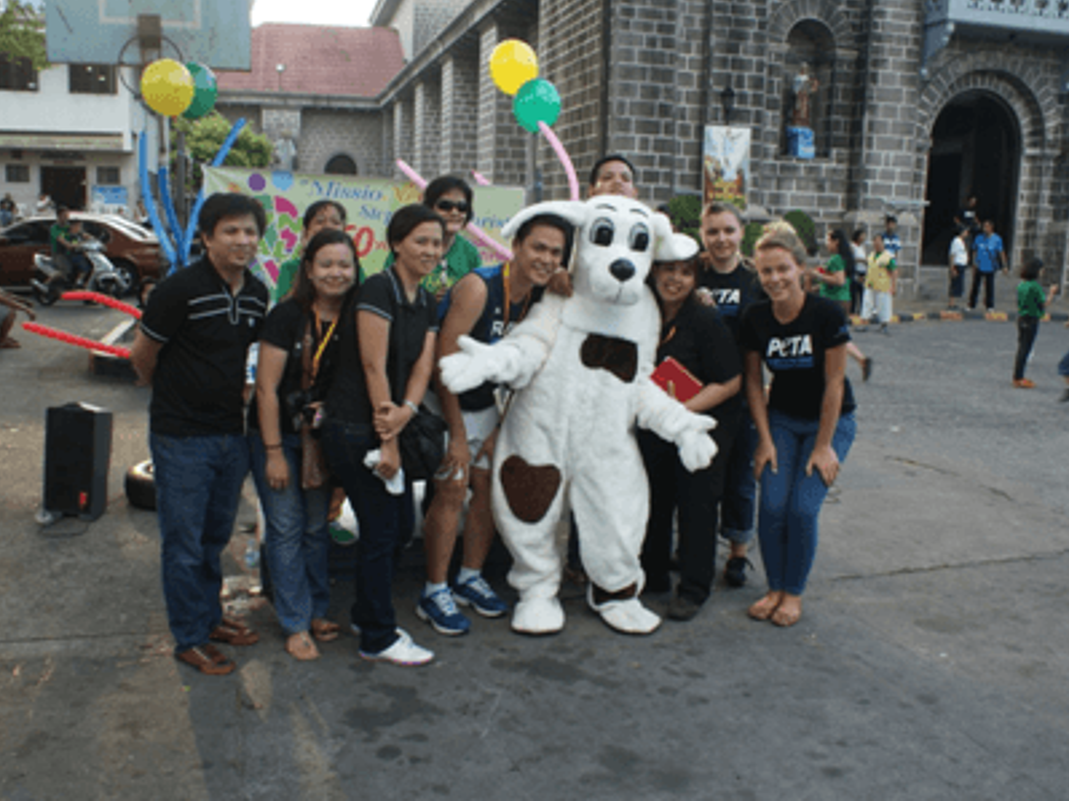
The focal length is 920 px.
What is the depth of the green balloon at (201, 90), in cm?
560.9
